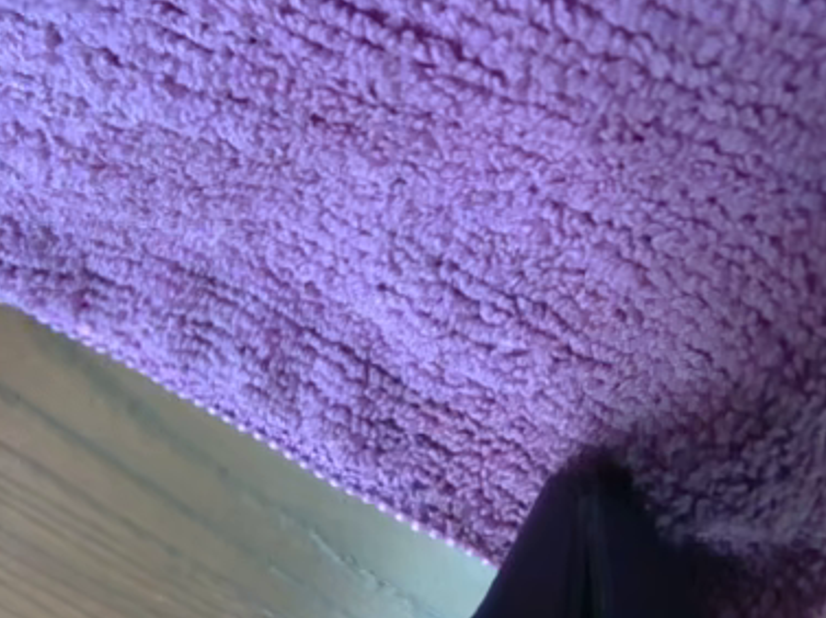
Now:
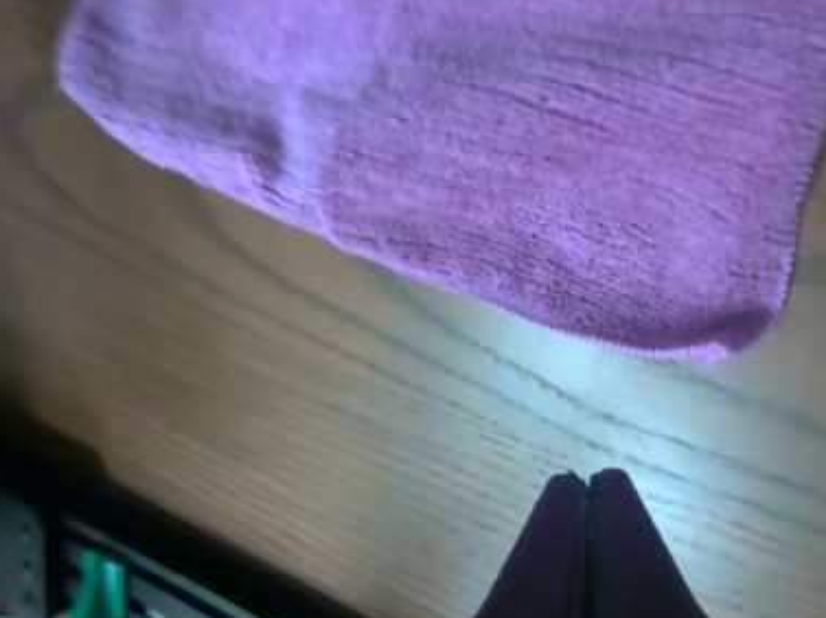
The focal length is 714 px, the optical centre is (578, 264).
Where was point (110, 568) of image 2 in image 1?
out of view
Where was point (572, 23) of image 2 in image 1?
out of view
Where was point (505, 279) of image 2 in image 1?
[256, 375]
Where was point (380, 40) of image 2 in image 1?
out of view
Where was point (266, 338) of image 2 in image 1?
out of view
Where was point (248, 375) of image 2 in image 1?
out of view
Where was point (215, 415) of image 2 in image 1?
out of view
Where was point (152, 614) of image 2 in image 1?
out of view
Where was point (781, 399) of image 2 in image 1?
out of view
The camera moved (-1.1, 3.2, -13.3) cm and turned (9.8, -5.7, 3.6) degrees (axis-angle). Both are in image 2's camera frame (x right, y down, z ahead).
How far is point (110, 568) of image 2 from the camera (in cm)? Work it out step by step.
Match in image 1: out of view, so can't triangulate
Depth ≈ 31.7 cm
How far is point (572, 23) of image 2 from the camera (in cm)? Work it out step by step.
Match in image 1: out of view, so can't triangulate
Depth ≈ 21.4 cm
